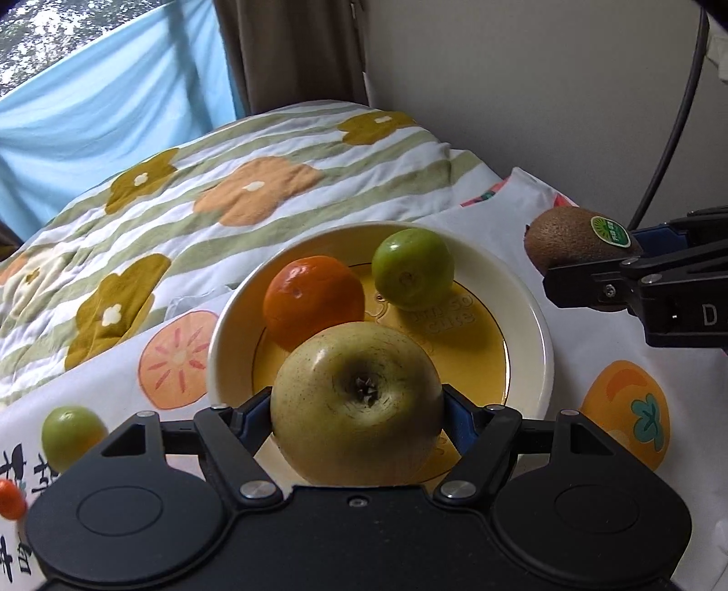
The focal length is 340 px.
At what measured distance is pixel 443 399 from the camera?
123 mm

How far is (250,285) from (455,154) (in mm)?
646

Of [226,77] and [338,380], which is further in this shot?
[226,77]

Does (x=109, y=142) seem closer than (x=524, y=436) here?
No

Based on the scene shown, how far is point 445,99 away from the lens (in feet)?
2.837

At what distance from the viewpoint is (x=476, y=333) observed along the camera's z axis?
213 mm

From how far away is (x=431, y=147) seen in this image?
692mm

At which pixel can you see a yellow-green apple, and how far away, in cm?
[357,405], 10.8 cm

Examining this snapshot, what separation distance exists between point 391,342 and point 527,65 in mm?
830

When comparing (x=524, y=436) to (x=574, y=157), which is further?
(x=574, y=157)

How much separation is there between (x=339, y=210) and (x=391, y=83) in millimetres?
787

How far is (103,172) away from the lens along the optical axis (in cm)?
103.6

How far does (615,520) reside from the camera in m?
0.041

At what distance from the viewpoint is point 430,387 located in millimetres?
116

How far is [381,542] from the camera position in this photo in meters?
0.049

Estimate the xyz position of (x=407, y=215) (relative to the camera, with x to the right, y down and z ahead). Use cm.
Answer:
(8.7, -17.6, 58.1)

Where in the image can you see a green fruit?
(412,268)

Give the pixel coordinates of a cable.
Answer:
(677,130)

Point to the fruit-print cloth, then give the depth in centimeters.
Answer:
(592, 346), 20.5 centimeters

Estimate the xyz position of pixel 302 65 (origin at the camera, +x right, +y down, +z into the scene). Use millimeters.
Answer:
(-220, -989, 1063)

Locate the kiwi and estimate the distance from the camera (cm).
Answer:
(578, 241), 12.0 cm

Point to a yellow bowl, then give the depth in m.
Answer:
(530, 318), 0.189 m

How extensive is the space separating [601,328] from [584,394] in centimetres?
6.3
